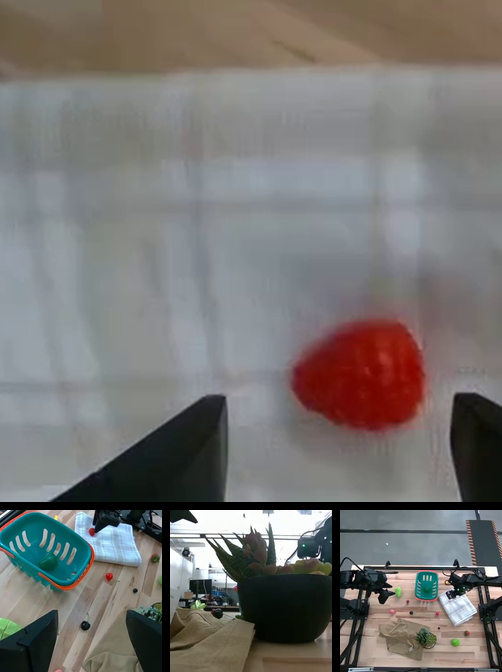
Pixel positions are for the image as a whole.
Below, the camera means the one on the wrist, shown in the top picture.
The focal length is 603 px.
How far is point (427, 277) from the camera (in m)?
0.125
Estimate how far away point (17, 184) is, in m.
0.130
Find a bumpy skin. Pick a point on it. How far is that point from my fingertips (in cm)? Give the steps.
Where the fingertips would meet: at (349, 419), depth ≈ 10.9 cm
Bumpy skin: at (362, 372), depth ≈ 12.2 cm
Forward = object depth - fingertip depth = 12.2 - 10.9 = 1.3 cm
Right of the fingertips ≈ 0.4 cm
Down from the fingertips ≈ -0.7 cm
Total distance = sqrt(forward^2 + right^2 + down^2) = sqrt(1.3^2 + 0.4^2 + (-0.7)^2) = 1.5 cm
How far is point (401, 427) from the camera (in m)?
0.134
